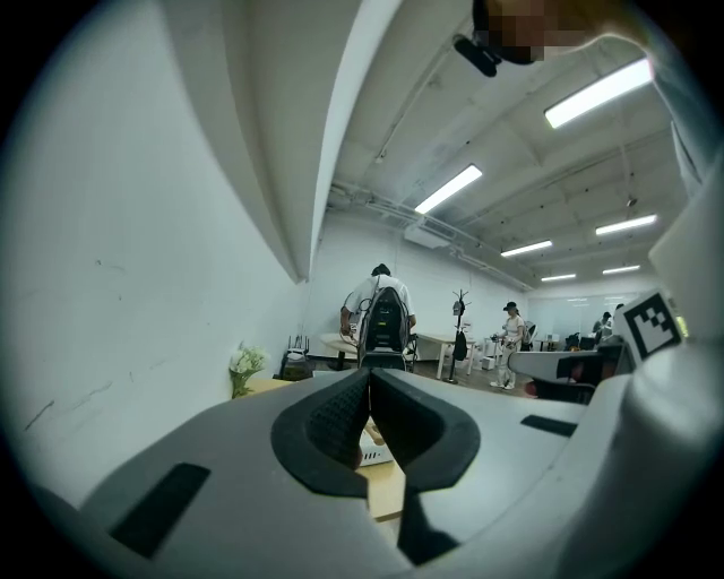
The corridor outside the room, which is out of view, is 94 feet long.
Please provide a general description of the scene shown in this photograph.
The photograph is a wide-angle view from a gripper, whose jaws appear in the foreground, inside a bright indoor workspace. Several people are present in the room, along with tables, a stand with items hanging from it, and a bunch of flowers near the wall. Long rectangular lights are mounted overhead.

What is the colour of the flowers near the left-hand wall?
White, with green foliage.

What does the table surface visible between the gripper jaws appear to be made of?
Wood or a wood-like laminate.

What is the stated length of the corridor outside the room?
The corridor outside the room is stated to be 94 feet long.

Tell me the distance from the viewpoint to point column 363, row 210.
About 354 cm.

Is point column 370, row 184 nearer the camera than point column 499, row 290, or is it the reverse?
Point column 370, row 184.

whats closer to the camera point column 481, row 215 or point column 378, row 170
Point column 378, row 170.

